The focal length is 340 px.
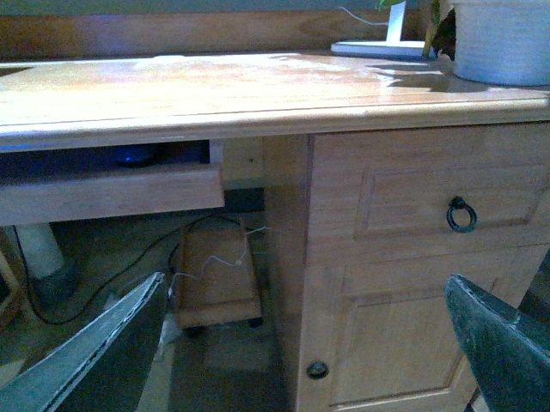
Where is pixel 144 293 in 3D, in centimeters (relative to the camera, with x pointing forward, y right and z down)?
(8.6, -3.3, 2.1)

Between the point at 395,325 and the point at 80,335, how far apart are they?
579 mm

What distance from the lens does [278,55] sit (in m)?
0.730

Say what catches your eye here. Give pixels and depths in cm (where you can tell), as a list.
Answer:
- white pot (503, 41): 41.8 cm
- wooden trolley (214, 279)

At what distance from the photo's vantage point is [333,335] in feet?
1.858

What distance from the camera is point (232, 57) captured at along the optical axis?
729 millimetres

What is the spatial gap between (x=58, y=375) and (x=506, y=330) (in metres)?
0.093

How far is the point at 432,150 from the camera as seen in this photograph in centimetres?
39.2

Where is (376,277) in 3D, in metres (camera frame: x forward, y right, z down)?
(0.501, 0.149, 0.099)

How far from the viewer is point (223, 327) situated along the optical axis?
113.9 centimetres

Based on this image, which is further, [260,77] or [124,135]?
[260,77]

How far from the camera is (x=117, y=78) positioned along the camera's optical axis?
53.1cm

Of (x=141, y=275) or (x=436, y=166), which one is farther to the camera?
(x=141, y=275)

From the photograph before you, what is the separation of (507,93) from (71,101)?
1.702ft

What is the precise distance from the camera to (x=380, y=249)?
46.9 cm

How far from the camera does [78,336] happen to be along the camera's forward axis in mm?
72

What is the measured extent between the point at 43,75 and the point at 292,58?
45.1cm

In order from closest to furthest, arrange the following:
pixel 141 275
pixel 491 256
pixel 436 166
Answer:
pixel 436 166 → pixel 491 256 → pixel 141 275
